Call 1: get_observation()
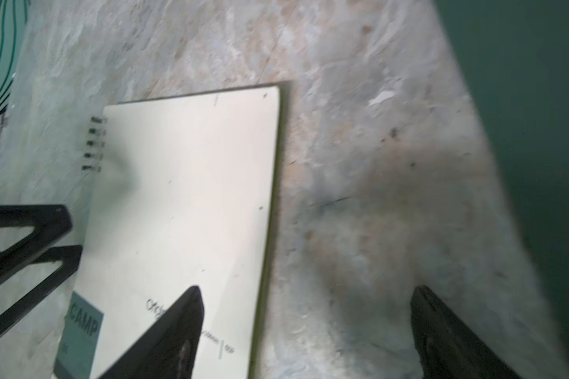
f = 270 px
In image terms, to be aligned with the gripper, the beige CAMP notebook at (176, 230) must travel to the right.
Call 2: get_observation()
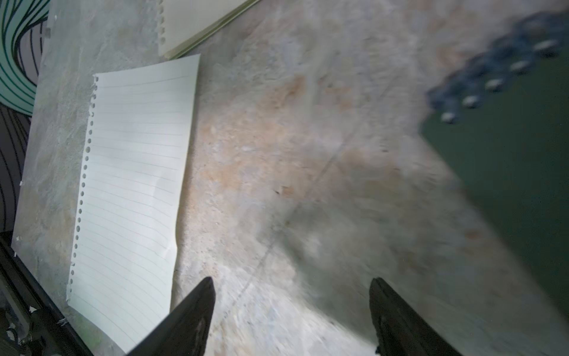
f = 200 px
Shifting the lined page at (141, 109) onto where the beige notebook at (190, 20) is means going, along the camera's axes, 6 centimeters to the right, 6 centimeters up and 2 centimeters back.
